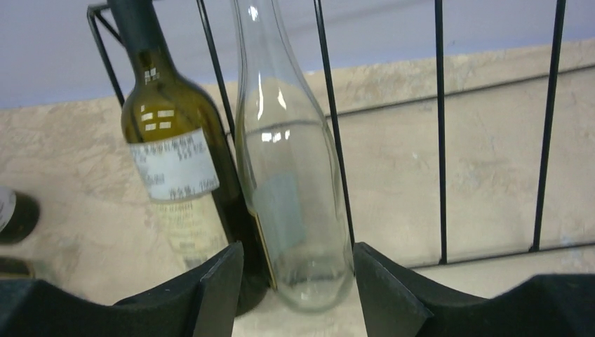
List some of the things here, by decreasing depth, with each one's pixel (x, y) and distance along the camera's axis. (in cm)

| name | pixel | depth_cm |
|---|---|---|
| green wine bottle | [19, 214] | 38.3 |
| clear glass bottle | [289, 174] | 23.0 |
| green wine bottle | [173, 131] | 21.3 |

